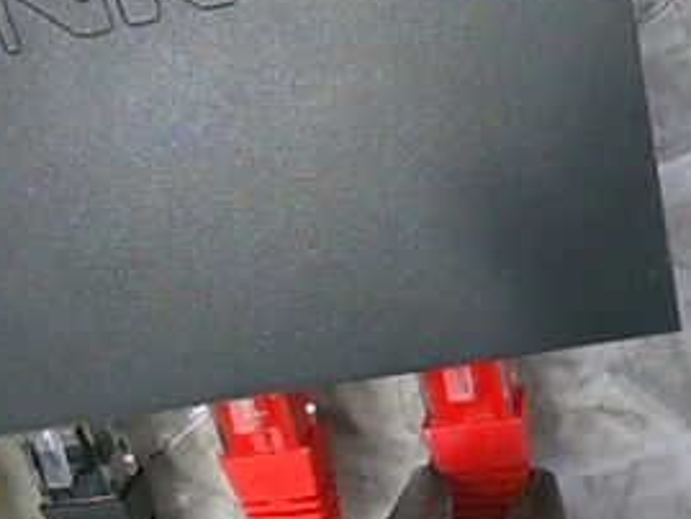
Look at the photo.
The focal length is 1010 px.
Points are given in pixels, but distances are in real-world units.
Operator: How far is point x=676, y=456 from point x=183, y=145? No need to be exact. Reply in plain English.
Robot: It comes to 81 millimetres.
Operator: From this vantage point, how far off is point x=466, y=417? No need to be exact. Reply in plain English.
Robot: Estimated at 128 millimetres.
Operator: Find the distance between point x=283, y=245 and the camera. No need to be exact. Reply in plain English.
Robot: Roughly 117 millimetres from the viewpoint.
